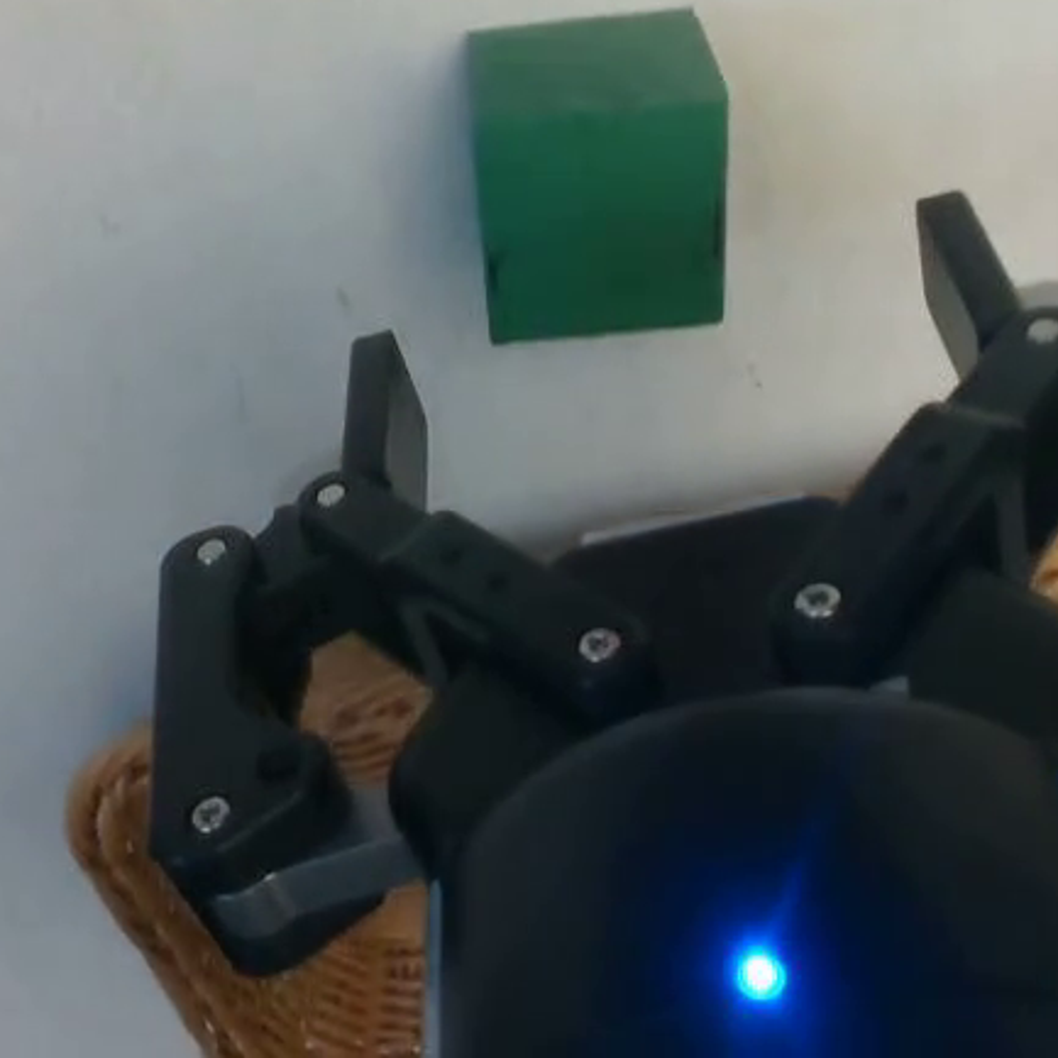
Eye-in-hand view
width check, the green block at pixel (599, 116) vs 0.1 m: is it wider No
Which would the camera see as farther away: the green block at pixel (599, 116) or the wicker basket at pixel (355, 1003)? I think the wicker basket.
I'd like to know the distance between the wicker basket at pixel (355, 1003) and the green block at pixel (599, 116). Just about 30.3 cm.
